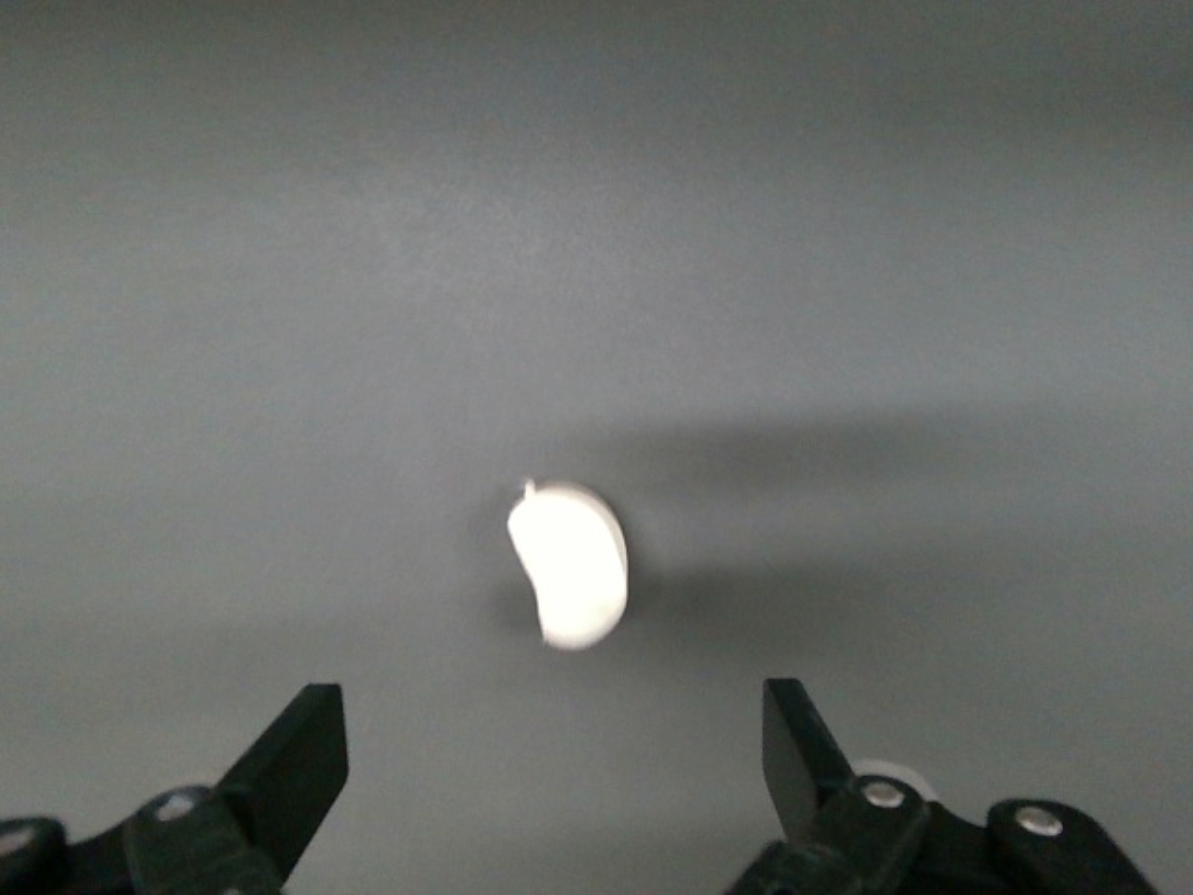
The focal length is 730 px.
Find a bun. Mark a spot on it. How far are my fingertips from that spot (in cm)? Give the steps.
Where the fingertips would meet: pixel (557, 728), depth ≈ 16.4 cm
Bun: pixel (573, 565), depth ≈ 29.4 cm
Ahead = object depth − fingertip depth = 29.4 − 16.4 = 13.0 cm
Right of the fingertips ≈ -0.2 cm
Down from the fingertips ≈ -1.7 cm
Distance = √(ahead² + right² + down²) = √(13.0² + (-0.2)² + (-1.7)²) = 13.1 cm
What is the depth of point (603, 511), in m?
0.314
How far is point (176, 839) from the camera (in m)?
0.097
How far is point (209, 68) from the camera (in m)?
0.295
